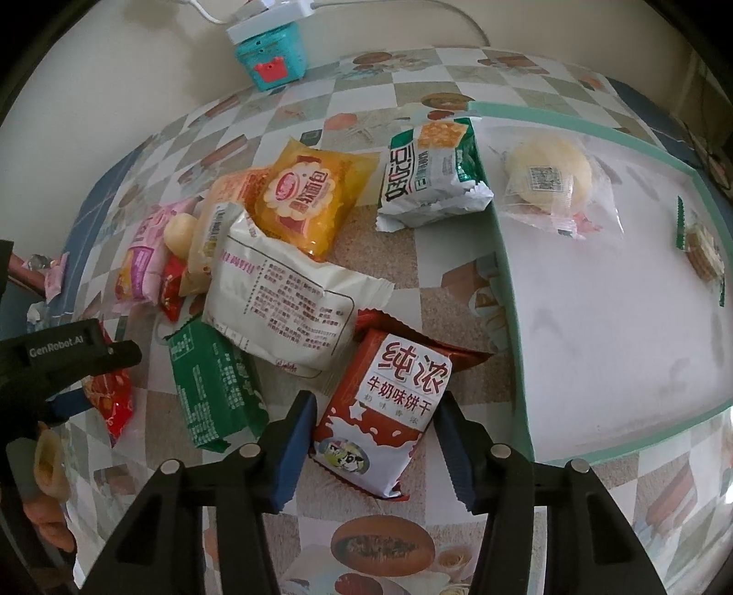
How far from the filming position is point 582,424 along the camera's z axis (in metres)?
0.109

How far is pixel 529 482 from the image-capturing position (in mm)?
59

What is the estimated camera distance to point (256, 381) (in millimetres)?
145

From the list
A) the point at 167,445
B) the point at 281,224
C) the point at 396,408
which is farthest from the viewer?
the point at 167,445

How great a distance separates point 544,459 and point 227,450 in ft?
0.559

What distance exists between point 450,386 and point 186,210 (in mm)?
229

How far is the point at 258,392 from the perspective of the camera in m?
0.141

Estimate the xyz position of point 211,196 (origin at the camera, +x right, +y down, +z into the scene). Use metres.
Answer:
(-0.106, -0.084, 0.150)

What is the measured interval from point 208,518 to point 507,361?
0.666 ft

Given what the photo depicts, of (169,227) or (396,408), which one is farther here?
(169,227)

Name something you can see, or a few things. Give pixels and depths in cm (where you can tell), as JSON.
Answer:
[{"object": "yellow packet", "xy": [307, 196], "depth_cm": 13.1}, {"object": "teal toy box", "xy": [270, 60]}, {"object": "small cracker pack", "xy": [701, 247]}, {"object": "clear-wrapped bun", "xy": [549, 179]}, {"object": "brown-and-white milk biscuit packet", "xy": [385, 403], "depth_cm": 10.4}, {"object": "green-white packet", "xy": [425, 169], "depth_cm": 12.7}]

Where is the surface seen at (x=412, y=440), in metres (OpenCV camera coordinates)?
(0.016, 0.045, 0.101)

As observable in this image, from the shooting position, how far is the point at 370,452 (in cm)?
10.0

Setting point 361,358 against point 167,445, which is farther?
point 167,445

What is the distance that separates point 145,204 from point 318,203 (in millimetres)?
285

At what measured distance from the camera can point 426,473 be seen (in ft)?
0.392

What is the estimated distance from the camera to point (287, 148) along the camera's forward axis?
15.1cm

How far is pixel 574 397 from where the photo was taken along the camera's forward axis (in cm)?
11.4
